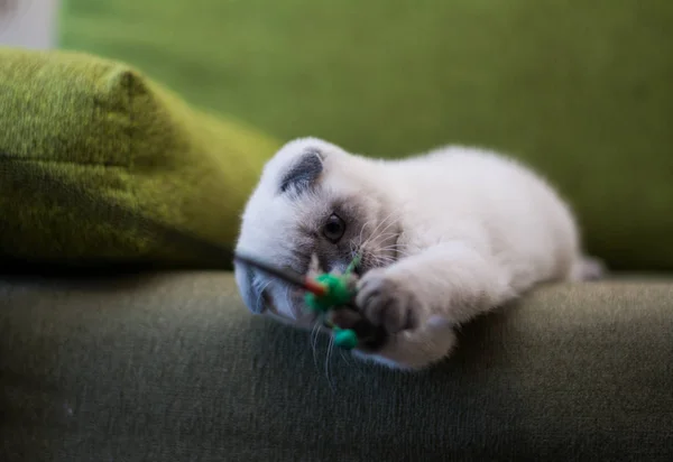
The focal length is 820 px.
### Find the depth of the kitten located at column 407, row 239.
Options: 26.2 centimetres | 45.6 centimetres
45.6 centimetres

